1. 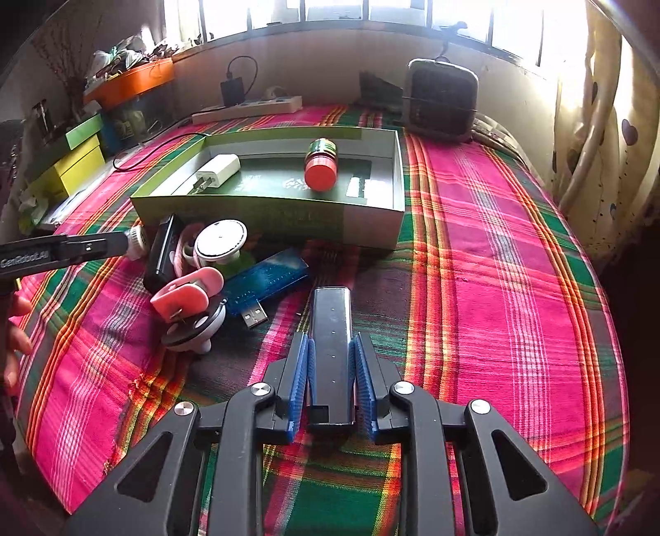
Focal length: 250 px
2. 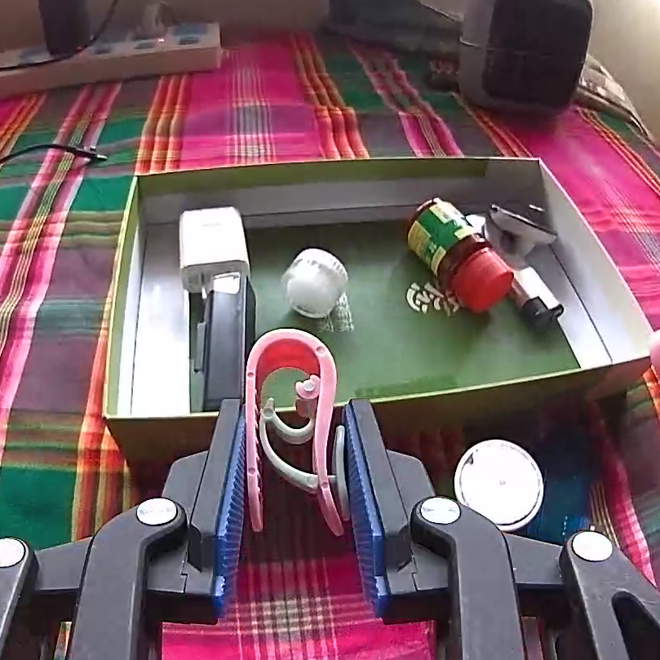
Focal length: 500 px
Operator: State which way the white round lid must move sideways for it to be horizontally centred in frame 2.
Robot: Left.
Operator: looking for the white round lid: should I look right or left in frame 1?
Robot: Left.
